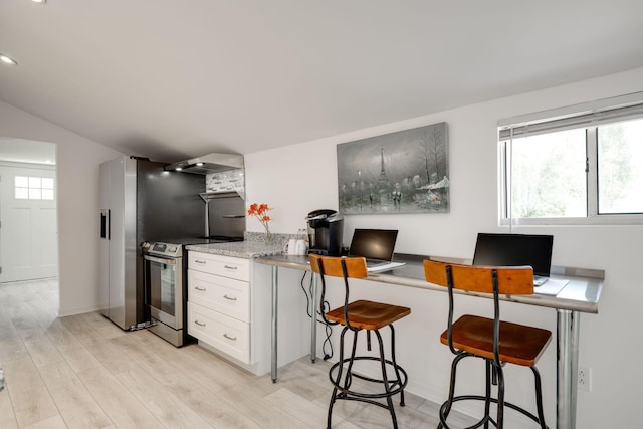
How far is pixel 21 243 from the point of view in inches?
228

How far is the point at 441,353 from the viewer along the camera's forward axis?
2.06 metres

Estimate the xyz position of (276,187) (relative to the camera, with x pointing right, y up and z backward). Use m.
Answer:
(-0.44, 0.27, -3.16)

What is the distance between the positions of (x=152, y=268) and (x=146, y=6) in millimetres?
2551

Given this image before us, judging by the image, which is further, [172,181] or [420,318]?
[172,181]

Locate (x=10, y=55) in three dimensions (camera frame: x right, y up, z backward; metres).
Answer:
(-2.54, 1.30, -2.63)

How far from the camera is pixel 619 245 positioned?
4.94 feet

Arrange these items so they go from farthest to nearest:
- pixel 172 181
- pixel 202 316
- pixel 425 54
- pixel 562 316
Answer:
pixel 172 181, pixel 202 316, pixel 425 54, pixel 562 316

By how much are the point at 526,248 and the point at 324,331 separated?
1716 mm

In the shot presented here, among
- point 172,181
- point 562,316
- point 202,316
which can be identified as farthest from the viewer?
point 172,181

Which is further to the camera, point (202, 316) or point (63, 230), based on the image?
point (63, 230)

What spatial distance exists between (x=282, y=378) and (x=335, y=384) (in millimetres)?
788

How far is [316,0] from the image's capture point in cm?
149

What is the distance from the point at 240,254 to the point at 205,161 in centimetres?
132

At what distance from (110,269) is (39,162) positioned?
383cm

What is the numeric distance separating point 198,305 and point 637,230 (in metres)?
3.02

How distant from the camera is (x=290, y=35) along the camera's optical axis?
174cm

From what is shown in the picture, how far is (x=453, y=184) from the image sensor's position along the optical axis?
2.02m

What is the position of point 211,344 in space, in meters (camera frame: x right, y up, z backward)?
(-0.93, -1.10, -2.73)

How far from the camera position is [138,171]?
3.50m

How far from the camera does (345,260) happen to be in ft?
5.48

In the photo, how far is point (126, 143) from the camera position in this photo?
408 cm

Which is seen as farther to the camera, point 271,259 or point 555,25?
point 271,259
